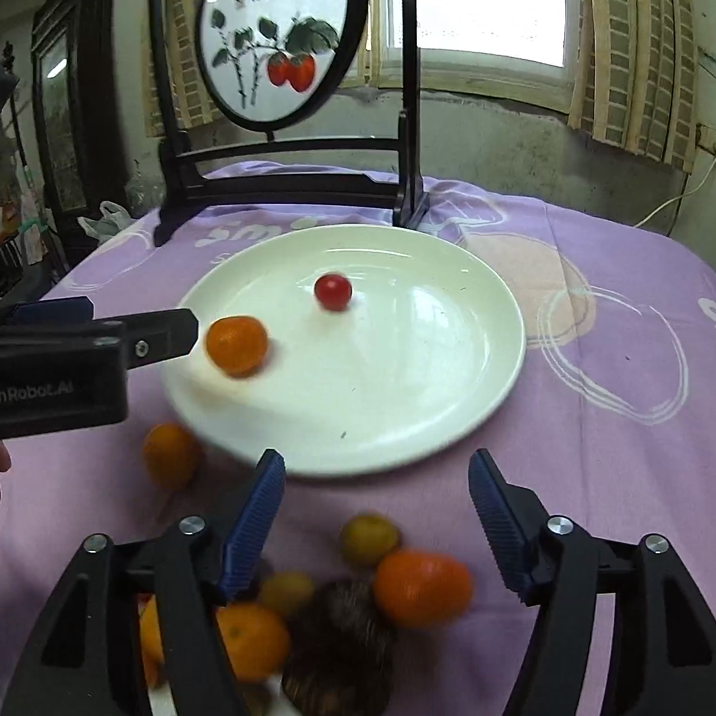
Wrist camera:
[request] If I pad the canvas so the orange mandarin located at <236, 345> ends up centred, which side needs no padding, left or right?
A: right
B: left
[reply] A
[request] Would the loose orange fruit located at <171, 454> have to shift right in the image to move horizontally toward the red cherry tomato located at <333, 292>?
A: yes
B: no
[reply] A
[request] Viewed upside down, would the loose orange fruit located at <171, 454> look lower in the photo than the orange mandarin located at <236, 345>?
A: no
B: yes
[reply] A
